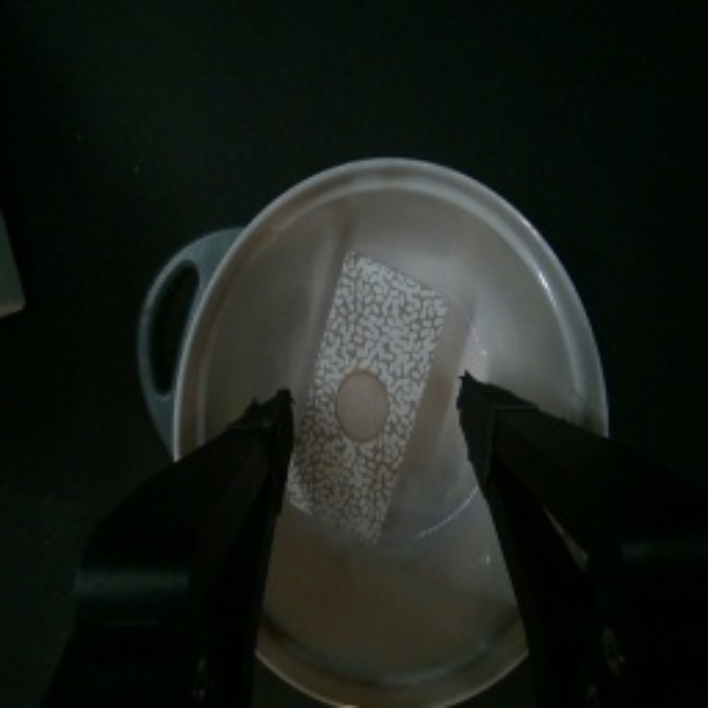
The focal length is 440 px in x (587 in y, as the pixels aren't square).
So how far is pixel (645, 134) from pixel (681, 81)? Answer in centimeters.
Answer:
1.7cm.
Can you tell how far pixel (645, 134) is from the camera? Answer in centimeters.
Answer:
15.2cm.
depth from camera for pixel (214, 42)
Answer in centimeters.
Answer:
16.0cm.
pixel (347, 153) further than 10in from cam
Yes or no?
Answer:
No.
